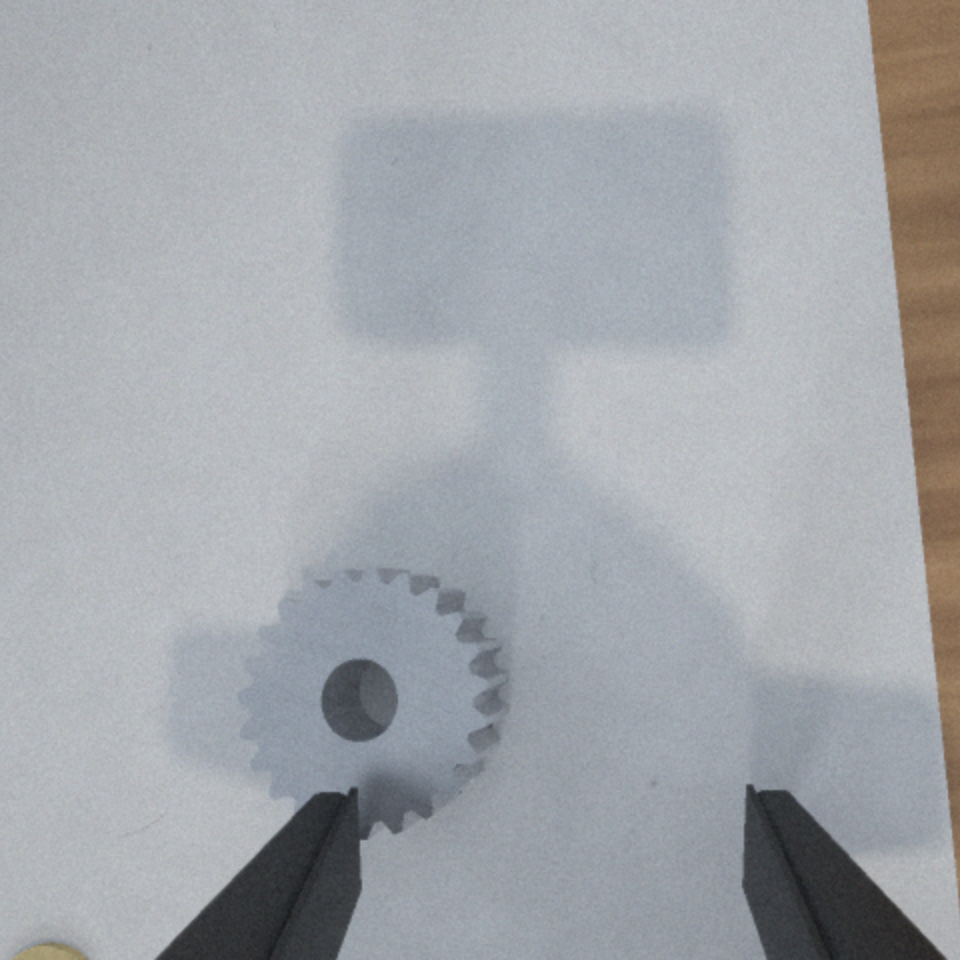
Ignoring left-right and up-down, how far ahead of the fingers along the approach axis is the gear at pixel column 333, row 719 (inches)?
The gear at pixel column 333, row 719: 0.5 inches.
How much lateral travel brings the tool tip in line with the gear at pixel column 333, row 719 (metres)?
It comes to 0.037 metres to the left.
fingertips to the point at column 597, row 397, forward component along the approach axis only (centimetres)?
3.3 centimetres in the pointing direction.
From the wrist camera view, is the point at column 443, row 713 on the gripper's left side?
Yep.
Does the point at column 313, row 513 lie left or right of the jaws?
Left, that's it.
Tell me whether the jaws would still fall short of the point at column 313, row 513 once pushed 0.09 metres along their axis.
Nope.
